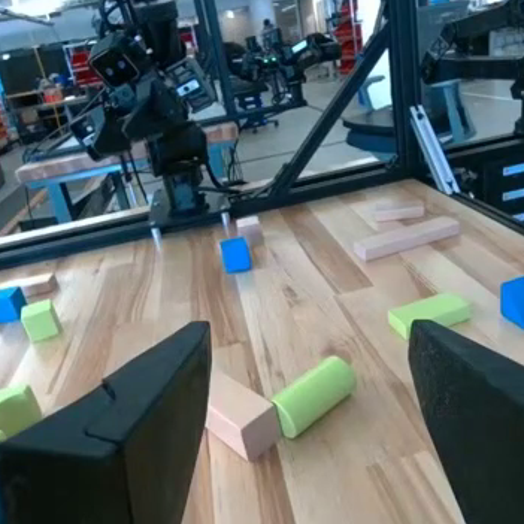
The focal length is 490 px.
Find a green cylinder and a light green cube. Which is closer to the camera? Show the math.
Green cylinder: pixel (321, 388), depth ≈ 32.4 cm
Light green cube: pixel (444, 308), depth ≈ 40.1 cm
Depths: 32.4 < 40.1
Answer: green cylinder
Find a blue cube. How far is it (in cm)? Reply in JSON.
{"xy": [6, 302], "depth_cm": 55.2}
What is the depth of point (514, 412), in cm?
6.9
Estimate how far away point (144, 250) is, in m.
0.696
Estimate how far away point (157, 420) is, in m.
0.069
